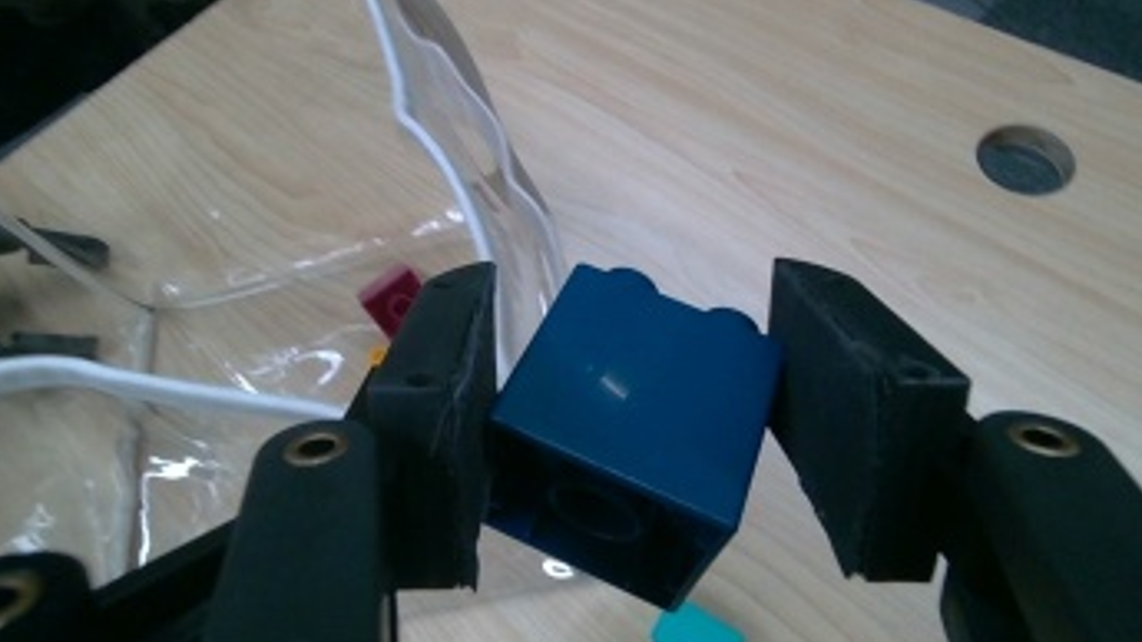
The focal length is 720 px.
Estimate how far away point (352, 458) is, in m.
0.065
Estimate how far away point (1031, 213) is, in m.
0.377
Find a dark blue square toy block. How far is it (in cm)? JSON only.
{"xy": [633, 405], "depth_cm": 9.0}
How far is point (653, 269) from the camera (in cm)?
39.1
